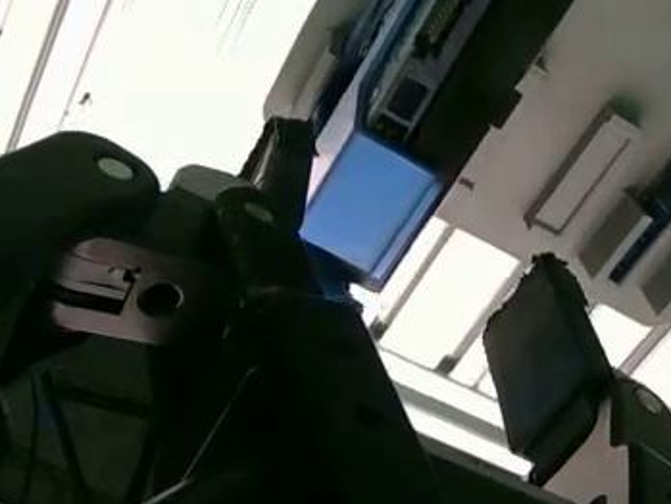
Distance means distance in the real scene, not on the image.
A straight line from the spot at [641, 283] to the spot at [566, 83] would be 10.0 cm long.
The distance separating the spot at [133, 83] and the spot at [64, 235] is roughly 23.4 cm.
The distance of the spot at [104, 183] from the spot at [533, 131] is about 23.4 cm.
